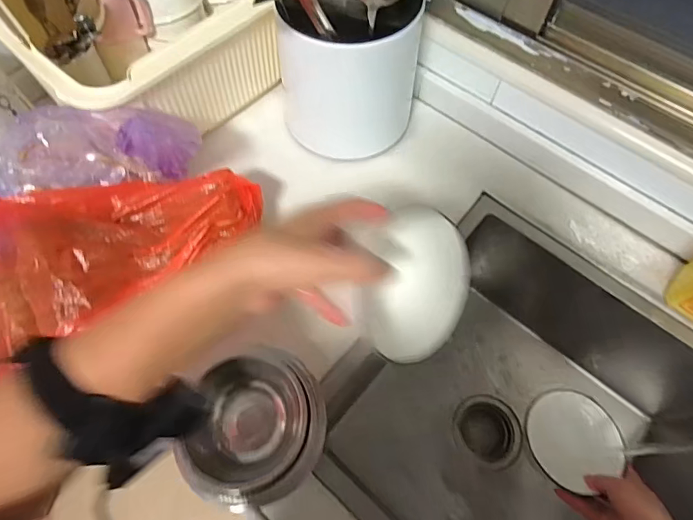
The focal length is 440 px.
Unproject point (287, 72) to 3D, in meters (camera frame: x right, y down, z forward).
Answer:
(-0.081, -0.256, 0.579)

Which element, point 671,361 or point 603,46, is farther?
point 671,361

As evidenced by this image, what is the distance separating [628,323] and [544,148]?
0.958 ft

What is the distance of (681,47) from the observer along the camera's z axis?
539 mm

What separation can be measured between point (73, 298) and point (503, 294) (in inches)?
24.96

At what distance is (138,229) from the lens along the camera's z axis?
20.38 inches

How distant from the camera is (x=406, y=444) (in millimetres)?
700

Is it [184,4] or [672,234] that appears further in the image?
[184,4]

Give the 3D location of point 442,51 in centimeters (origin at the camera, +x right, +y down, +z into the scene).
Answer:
(14.2, -31.0, 63.5)

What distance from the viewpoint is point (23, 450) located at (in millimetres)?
275

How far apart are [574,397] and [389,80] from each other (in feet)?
1.531

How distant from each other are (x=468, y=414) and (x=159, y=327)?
655 millimetres

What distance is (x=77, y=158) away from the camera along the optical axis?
0.529m

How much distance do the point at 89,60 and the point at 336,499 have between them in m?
0.688

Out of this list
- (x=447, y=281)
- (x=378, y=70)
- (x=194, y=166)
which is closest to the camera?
(x=447, y=281)

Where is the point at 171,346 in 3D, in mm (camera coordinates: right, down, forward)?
(-98, 48, 248)

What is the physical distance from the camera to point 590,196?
636 millimetres

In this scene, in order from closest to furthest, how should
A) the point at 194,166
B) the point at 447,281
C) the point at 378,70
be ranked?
the point at 447,281 < the point at 378,70 < the point at 194,166

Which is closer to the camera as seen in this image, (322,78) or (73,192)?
(73,192)

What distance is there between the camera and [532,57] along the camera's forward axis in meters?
0.568

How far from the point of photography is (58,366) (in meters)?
0.230

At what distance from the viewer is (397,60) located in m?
0.555

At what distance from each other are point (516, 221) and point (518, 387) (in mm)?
290
